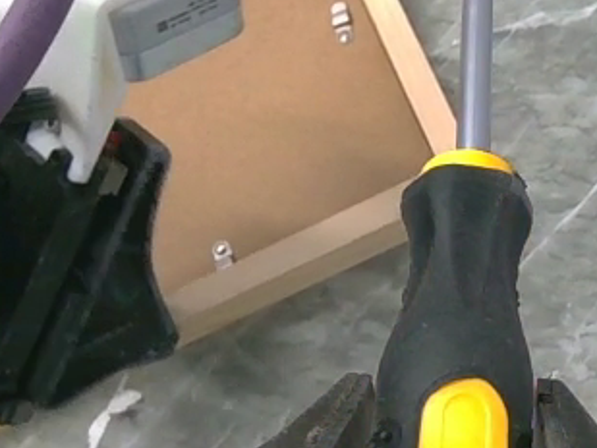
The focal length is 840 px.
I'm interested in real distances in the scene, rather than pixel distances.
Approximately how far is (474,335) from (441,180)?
0.096ft

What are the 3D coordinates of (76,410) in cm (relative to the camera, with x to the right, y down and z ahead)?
(-9.2, 8.1, 38.2)

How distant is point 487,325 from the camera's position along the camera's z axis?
116 millimetres

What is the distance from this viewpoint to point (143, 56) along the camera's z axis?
25.2 cm

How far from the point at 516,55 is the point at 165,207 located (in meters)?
0.173

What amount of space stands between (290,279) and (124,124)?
0.113 metres

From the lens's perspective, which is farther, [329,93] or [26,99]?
[329,93]

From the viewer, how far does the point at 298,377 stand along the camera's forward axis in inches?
13.73

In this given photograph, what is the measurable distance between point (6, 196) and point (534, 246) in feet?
0.627

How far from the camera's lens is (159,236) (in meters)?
0.397

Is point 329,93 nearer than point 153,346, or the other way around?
point 153,346

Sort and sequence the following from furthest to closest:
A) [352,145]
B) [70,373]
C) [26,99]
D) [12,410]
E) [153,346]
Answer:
[352,145] > [153,346] > [70,373] > [12,410] > [26,99]

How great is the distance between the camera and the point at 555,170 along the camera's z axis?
342 mm

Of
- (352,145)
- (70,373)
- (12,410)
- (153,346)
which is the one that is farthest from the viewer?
(352,145)

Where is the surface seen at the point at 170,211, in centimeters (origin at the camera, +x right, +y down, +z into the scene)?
(-5.4, -0.5, 40.0)

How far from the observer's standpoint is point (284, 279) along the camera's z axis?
36.0 cm

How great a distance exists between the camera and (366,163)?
0.376m

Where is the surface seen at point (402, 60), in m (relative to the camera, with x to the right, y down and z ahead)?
(0.047, -0.072, 0.377)

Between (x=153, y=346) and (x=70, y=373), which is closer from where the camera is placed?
(x=70, y=373)

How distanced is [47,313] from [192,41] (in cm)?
9.1

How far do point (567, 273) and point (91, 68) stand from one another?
0.188 meters

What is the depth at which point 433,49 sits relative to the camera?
38.9 centimetres

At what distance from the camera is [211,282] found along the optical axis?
0.367m
